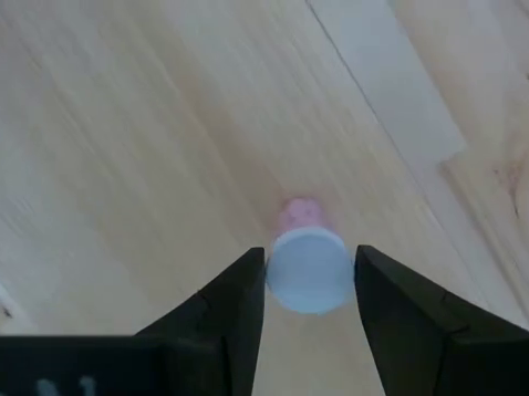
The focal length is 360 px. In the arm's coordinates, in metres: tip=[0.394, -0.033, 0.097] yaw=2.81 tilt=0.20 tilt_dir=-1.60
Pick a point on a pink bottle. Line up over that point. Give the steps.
Pink bottle: pixel (306, 266)
Where the gripper would land: (310, 261)
Error right in the picture ≈ -0.001 m
Error up in the picture ≈ 0.001 m
Picture right, in the arm's axes = (cos(yaw), sin(yaw)) = (cos(2.81), sin(2.81)) = (-0.946, 0.326)
Picture up, in the arm's axes = (-sin(yaw), cos(yaw)) = (-0.326, -0.946)
Move = error right * picture right + error up * picture up = -0.001 * (-0.946, 0.326) + 0.001 * (-0.326, -0.946) = (0.001, -0.001) m
Goal = tip + move = (0.394, -0.033) + (0.001, -0.001) = (0.395, -0.034) m
Distance to move = sqrt(0.001^2 + (-0.001)^2) = 0.001 m
Lined up already (within 0.02 m)? 0.001 < 0.02, so yes
